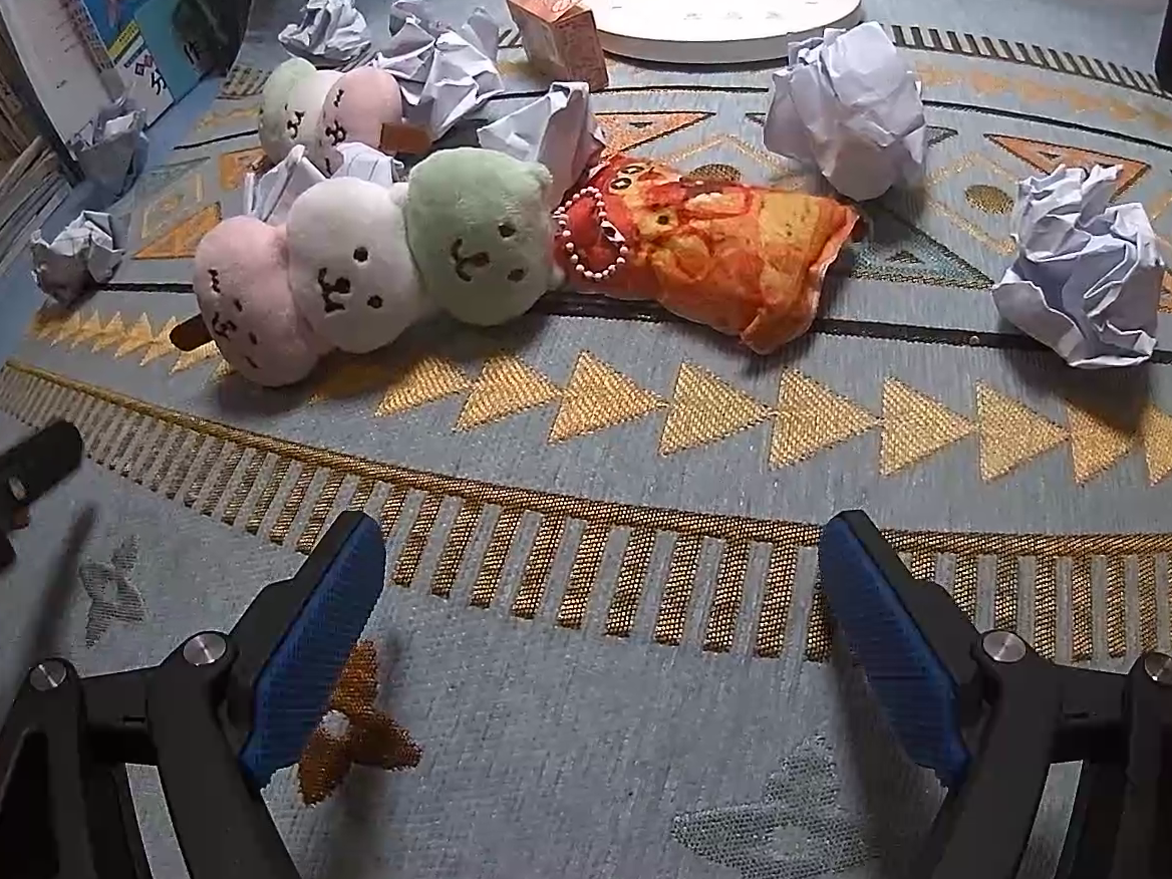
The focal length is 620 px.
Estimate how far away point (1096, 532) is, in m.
0.104
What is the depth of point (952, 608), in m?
0.076
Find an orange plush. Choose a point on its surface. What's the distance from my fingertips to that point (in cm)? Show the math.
Where the fingertips would meet: at (602, 520), depth ≈ 12.9 cm
Orange plush: at (739, 258), depth ≈ 14.7 cm
Forward = object depth - fingertip depth = 14.7 - 12.9 = 1.8 cm
Right of the fingertips ≈ 3.4 cm
Down from the fingertips ≈ -5.9 cm
Distance = √(forward² + right² + down²) = √(1.8² + 3.4² + (-5.9)²) = 7.0 cm
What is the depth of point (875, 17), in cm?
27.0
